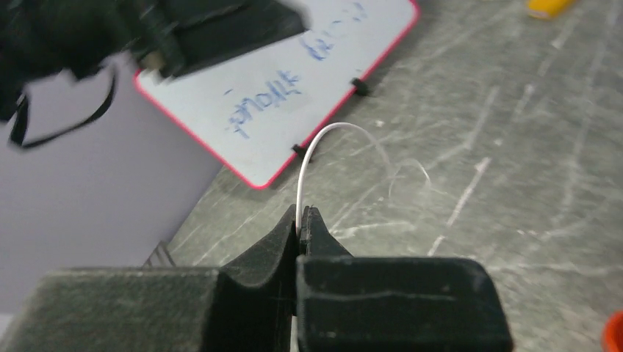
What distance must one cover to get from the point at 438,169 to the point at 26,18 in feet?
1.352

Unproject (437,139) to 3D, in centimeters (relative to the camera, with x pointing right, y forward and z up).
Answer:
(16.8, 44.4, 4.9)

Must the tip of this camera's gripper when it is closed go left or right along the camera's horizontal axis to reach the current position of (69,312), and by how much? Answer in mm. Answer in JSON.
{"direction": "left", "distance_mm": 18}

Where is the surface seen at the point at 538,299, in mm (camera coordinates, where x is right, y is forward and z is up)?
(211, 301, -120)

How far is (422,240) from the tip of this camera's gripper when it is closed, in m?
0.284

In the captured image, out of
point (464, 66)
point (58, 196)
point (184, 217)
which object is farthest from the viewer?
point (184, 217)

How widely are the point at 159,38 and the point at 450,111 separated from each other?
15.65 inches

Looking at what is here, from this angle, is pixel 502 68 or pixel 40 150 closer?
pixel 502 68

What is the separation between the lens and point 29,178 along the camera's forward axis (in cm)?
53.8

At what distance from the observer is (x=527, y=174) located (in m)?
0.358

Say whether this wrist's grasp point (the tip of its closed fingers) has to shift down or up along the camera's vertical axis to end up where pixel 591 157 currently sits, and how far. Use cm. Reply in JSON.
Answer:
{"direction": "up", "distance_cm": 3.7}

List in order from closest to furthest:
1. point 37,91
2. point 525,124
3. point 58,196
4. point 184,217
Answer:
1. point 525,124
2. point 37,91
3. point 58,196
4. point 184,217

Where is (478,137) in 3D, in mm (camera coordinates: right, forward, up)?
(209, 412, 48)

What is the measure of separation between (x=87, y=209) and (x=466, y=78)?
708mm

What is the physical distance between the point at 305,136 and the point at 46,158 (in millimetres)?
449

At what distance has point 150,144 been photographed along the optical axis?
63.8 centimetres

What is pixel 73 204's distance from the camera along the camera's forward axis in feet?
1.938

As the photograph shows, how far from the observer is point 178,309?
30 millimetres

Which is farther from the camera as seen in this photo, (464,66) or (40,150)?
(40,150)

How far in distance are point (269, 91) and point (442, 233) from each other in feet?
1.167

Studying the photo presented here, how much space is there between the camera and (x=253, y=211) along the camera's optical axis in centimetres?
59.5

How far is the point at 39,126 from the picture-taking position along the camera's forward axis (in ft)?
1.720

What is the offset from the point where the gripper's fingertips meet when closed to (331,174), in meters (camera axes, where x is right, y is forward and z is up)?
(0.030, 0.378, 0.019)

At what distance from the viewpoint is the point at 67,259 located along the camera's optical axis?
61.7cm

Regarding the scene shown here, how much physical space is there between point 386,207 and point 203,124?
0.341 m

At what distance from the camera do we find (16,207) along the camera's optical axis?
0.541 m

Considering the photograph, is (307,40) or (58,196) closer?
(307,40)
